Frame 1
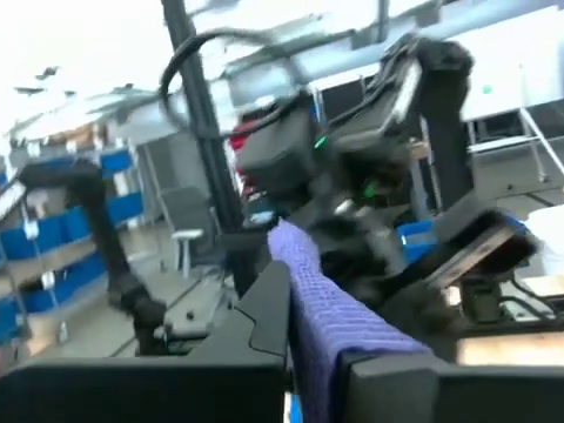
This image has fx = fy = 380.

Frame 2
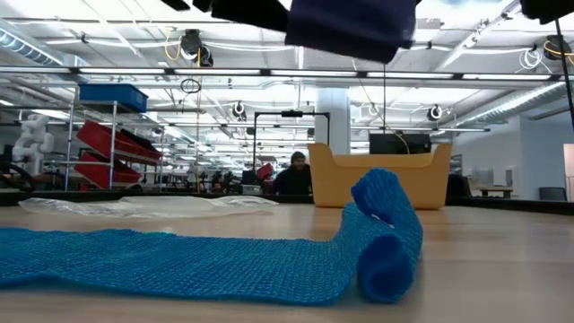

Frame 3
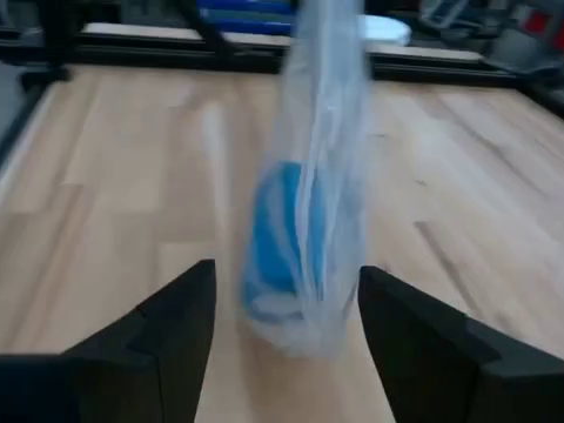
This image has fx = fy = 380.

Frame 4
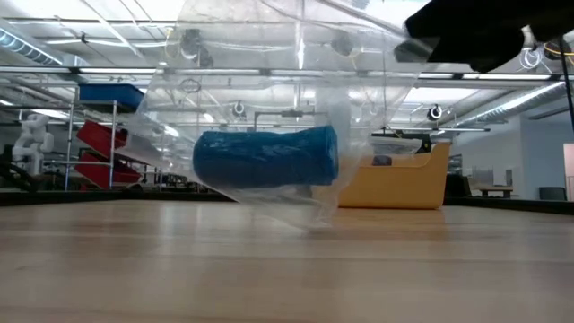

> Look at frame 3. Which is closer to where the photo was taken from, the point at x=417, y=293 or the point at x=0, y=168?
point at x=417, y=293
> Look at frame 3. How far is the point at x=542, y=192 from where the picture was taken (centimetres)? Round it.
43
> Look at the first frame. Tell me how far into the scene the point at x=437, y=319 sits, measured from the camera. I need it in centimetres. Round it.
22
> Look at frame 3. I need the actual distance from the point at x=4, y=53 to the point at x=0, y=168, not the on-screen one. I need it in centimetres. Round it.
25
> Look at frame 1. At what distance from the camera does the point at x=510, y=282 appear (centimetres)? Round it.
60
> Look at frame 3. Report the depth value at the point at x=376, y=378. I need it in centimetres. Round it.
23
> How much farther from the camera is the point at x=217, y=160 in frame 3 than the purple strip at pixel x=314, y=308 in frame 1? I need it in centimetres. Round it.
30
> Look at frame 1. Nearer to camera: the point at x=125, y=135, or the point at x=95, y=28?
point at x=95, y=28
